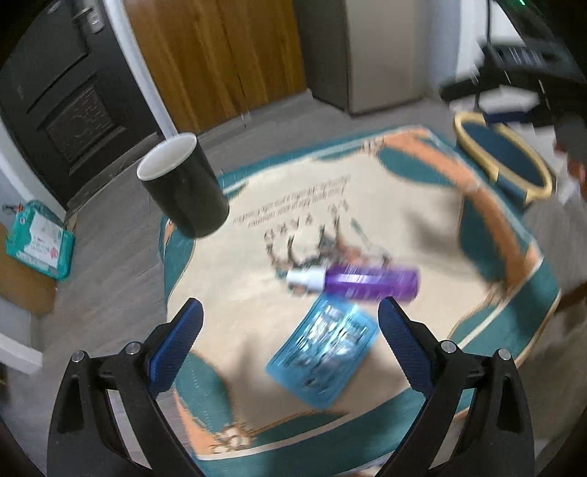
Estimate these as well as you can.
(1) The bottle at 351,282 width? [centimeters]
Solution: Just about 3.2 cm.
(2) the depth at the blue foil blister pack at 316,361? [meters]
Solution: That's 0.177 m.
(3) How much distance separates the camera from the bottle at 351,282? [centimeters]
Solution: Depth: 19.8 cm.
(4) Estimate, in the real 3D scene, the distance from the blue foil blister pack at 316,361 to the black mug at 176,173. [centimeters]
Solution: About 22.4 cm, straight-line.
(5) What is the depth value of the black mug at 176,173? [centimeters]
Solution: The black mug at 176,173 sits about 20.0 cm away.
